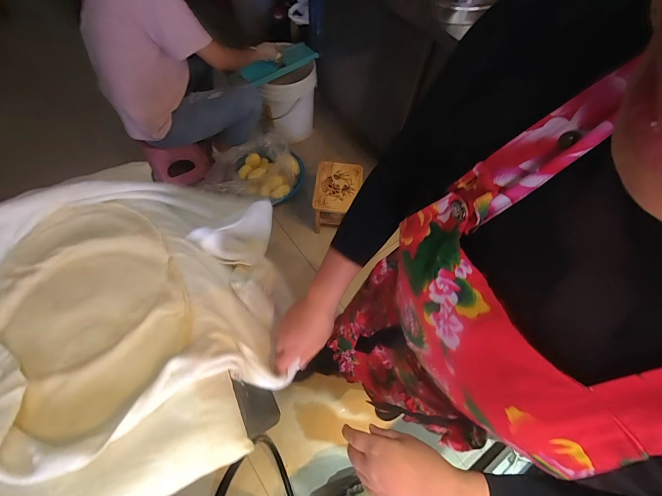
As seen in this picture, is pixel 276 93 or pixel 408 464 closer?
pixel 408 464

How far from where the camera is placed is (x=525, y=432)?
223 millimetres

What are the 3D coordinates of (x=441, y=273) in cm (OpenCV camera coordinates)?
(8.3, 1.9, 24.1)

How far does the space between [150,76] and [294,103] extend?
2.113 ft

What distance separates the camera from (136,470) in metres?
0.361

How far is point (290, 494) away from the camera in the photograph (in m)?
1.069

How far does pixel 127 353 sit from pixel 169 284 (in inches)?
4.12

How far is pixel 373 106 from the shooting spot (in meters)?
1.843

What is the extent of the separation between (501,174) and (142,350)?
1.492 feet

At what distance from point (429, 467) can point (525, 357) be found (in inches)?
8.62

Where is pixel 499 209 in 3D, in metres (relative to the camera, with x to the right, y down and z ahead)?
(0.109, -0.025, 0.207)

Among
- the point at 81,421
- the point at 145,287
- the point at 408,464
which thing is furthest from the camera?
the point at 145,287

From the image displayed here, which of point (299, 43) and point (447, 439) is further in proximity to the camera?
point (299, 43)

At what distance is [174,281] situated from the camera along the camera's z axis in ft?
1.576

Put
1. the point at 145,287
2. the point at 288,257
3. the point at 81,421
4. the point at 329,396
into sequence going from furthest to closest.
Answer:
1. the point at 288,257
2. the point at 329,396
3. the point at 145,287
4. the point at 81,421

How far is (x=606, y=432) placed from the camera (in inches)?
7.23

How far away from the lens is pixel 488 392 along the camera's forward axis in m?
0.241

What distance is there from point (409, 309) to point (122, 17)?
4.272 ft

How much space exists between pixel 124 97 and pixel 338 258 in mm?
1185

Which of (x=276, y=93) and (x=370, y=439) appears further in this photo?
(x=276, y=93)

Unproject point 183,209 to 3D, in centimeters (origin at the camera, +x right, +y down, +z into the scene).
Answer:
(-26.5, -6.9, 57.5)

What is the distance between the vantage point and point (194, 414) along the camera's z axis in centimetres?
39.3

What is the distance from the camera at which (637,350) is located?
16.2cm
